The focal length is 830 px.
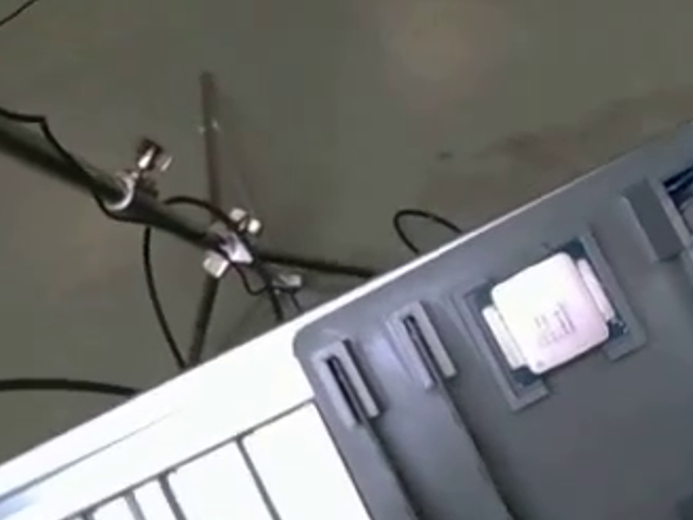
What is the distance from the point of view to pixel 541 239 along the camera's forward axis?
0.36 metres

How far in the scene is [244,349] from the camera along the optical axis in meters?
0.38

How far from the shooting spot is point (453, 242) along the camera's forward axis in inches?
14.58

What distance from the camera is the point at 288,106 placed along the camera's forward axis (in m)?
1.31

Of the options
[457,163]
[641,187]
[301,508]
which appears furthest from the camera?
[457,163]

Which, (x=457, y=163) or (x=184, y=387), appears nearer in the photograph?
(x=184, y=387)

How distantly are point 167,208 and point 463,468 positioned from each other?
0.40 meters

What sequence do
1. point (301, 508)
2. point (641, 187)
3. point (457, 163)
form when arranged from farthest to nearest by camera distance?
point (457, 163) > point (301, 508) > point (641, 187)

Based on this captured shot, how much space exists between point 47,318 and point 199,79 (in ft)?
1.42

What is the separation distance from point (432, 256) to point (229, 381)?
10.8 centimetres

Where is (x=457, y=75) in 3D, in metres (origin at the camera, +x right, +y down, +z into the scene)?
(0.171, -0.280, 1.292)

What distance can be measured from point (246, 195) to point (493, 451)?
3.228ft

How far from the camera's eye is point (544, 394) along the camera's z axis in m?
0.34

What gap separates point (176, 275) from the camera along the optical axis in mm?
1282

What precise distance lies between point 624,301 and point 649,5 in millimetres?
1075

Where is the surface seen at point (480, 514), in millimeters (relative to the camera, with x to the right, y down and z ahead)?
(58, 109, 346)

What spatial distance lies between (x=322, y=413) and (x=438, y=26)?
1036 mm

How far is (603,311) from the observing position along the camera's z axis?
34.2 centimetres

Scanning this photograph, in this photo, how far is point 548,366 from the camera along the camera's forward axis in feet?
1.12

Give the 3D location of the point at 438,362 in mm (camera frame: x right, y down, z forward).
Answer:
(38, 42, 340)

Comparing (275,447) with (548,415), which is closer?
(548,415)

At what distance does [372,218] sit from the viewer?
49.89 inches

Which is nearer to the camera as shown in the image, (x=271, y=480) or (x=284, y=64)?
(x=271, y=480)
